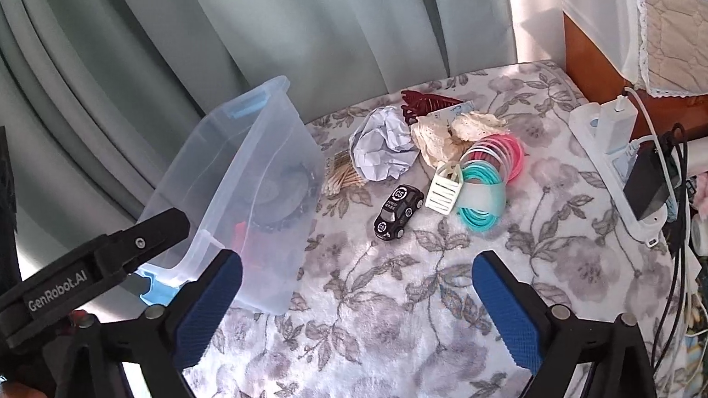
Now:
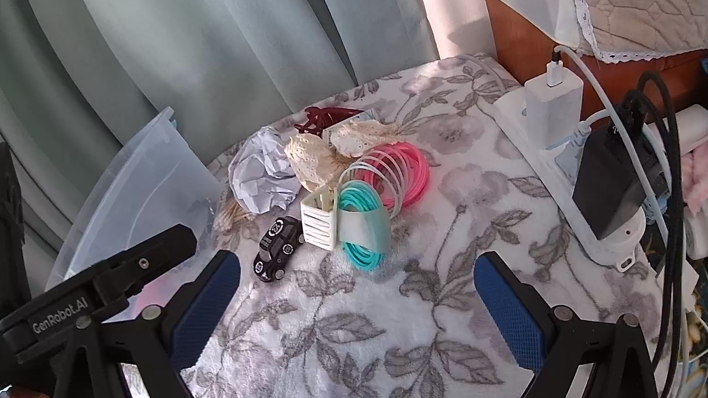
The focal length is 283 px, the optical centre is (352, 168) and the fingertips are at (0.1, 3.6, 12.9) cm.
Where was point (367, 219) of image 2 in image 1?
[491, 190]
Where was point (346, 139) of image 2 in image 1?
[469, 126]
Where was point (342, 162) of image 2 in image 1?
[457, 144]
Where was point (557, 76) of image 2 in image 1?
[623, 105]
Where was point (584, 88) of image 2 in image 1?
[637, 116]
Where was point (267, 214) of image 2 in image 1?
[380, 182]
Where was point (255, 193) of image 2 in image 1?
[378, 163]
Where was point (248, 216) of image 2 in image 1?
[359, 183]
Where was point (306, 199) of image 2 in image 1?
[439, 171]
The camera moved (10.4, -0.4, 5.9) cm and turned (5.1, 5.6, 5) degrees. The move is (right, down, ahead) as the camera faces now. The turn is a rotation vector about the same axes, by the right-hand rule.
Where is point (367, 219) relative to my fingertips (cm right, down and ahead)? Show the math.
In image 1: (491, 190)
Lens distortion: too large to triangulate
Depth ≈ 20.8 cm
Right of the camera = (x - centre x) * depth / focal length = (367 - 352) * 20.8 / 283 = 1.1 cm
Down from the camera = (y - centre y) * depth / focal length = (219 - 168) * 20.8 / 283 = 3.7 cm
Offset = (right, down, depth) - fingertips = (1.1, 3.7, 20.8) - (0.1, 3.6, 12.9) = (1.0, 0.1, 7.9) cm
Between the fingers? no
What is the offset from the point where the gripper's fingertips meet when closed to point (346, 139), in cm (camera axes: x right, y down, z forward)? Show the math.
In image 1: (469, 126)
Lens distortion: too large to triangulate
Depth ≈ 25.4 cm
Right of the camera = (x - centre x) * depth / focal length = (346 - 352) * 25.4 / 283 = -0.5 cm
Down from the camera = (y - centre y) * depth / focal length = (139 - 168) * 25.4 / 283 = -2.6 cm
Offset = (right, down, depth) - fingertips = (-0.5, -2.6, 25.4) - (0.1, 3.6, 12.9) = (-0.6, -6.2, 12.5) cm
Between the fingers? no
